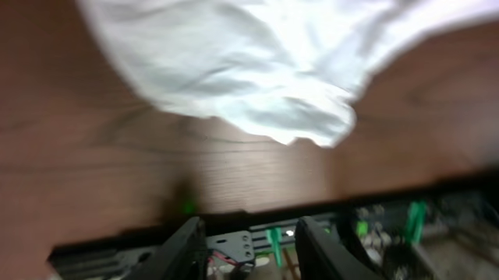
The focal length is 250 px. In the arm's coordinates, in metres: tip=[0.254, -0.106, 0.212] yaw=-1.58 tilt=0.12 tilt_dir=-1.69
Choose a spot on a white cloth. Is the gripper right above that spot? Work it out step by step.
White cloth: at (266, 64)
Spot straight below the gripper: (228, 82)
Error right in the image ≈ 0.043 m
Error up in the image ≈ 0.019 m
Image right, in the arm's axes = (cos(yaw), sin(yaw)) = (cos(-1.58), sin(-1.58)) = (-0.009, -1.000)
Image up, in the arm's axes = (-sin(yaw), cos(yaw)) = (1.000, -0.009)
Move = error right × image right + error up × image up = 0.043 × (-0.009, -1.000) + 0.019 × (1.000, -0.009) = (0.019, -0.043) m
Target = tip + move = (0.254, -0.106) + (0.019, -0.043) = (0.273, -0.149) m
Distance to move = √(0.019² + (-0.043)²) = 0.047 m
Lined up (within 0.02 m)? 0.047 ≥ 0.02, so no
